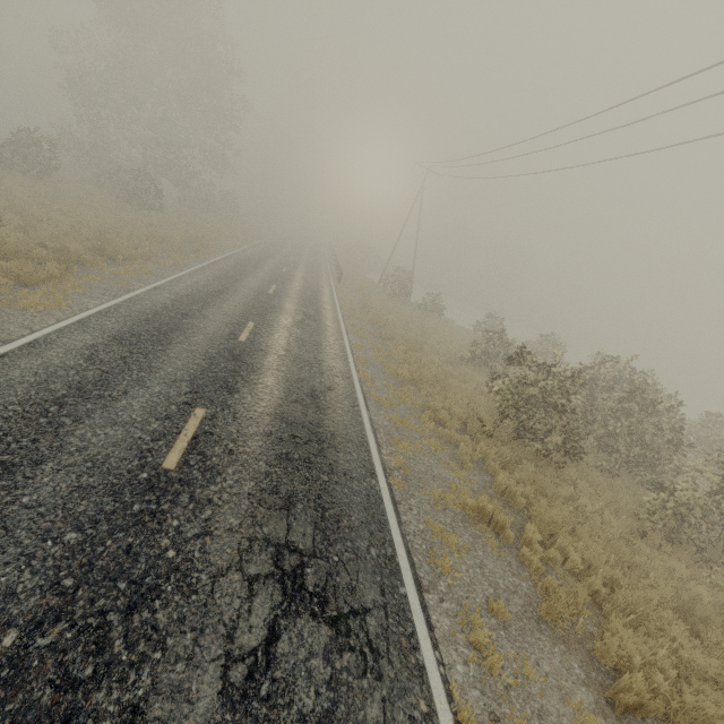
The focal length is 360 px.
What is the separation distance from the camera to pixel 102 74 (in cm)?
2945

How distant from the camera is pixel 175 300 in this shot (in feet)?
39.3

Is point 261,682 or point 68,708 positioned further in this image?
point 261,682

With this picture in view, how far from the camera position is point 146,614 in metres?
3.50

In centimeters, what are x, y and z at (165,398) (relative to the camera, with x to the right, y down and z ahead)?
(-367, 69, 677)

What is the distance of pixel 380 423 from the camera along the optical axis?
953 centimetres

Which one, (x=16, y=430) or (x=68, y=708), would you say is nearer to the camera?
(x=68, y=708)

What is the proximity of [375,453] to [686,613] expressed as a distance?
692 cm

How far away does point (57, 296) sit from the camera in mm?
9648

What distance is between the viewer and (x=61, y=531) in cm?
394

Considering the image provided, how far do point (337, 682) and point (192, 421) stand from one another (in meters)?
4.49

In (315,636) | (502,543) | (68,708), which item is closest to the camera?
(68,708)

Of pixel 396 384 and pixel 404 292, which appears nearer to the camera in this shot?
pixel 396 384

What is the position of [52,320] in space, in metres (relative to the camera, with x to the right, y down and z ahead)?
(-7.17, -0.96, 8.39)

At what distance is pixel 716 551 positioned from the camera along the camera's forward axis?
9242 millimetres

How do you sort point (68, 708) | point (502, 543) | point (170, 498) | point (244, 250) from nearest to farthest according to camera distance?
point (68, 708)
point (170, 498)
point (502, 543)
point (244, 250)

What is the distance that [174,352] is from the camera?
337 inches

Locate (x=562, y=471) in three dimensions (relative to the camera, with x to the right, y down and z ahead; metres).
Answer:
(6.11, 3.32, 11.01)

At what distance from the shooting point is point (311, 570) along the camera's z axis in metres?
4.62
